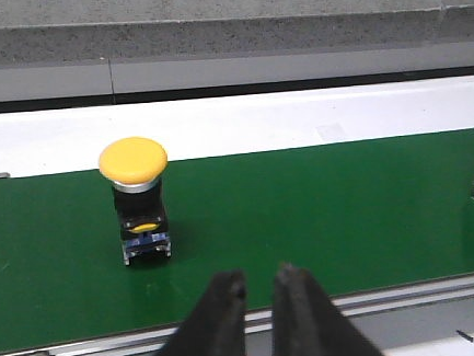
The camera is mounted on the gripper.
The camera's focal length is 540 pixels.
- Depth to the yellow button at pixel (x=131, y=161), please.
- 11.8 inches
- teleop here, will the yellow button at pixel (x=131, y=161) fit between the pads at 3 inches open? Yes or no?
- Yes
